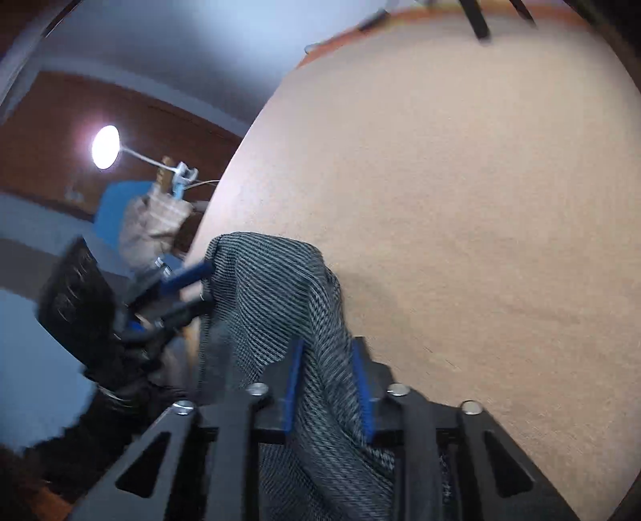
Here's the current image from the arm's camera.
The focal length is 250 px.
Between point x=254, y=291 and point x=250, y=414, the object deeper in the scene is point x=254, y=291.
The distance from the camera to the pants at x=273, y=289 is 13.0 cm.
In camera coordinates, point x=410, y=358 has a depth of 9.0 cm.
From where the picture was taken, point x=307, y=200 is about 17.3 cm away.
